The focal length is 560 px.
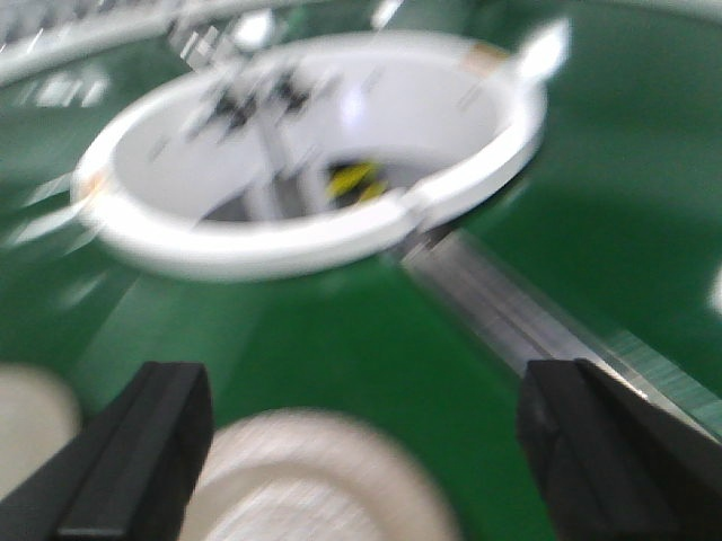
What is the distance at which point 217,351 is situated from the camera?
0.52m

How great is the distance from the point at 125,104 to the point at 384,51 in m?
0.48

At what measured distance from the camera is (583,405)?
0.11m

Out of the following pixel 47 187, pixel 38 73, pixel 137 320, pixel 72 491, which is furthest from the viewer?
pixel 38 73

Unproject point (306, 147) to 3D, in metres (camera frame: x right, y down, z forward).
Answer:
(-0.107, -0.210, 1.096)

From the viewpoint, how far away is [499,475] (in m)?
0.40

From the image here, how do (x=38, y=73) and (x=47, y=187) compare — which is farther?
(x=38, y=73)

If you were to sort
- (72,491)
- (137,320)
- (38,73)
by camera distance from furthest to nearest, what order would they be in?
(38,73), (137,320), (72,491)

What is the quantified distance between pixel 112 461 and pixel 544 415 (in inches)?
3.03

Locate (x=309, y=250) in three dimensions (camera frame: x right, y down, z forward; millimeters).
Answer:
(-54, -3, 586)

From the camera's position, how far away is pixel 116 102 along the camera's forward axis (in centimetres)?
105.1

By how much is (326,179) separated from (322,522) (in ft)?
2.47

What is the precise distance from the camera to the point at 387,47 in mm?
1013

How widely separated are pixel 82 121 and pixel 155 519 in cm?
105.3

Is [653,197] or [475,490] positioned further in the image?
[653,197]

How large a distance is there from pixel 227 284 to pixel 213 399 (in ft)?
0.49

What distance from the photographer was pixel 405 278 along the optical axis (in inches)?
22.35

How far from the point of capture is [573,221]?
61.0 centimetres

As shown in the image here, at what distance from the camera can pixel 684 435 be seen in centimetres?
9.7

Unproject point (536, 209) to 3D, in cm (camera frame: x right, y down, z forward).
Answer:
(19.8, -5.1, 63.3)

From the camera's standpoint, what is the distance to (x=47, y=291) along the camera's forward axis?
2.055ft

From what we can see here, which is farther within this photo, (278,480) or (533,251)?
(533,251)

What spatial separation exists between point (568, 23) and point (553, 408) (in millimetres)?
1165
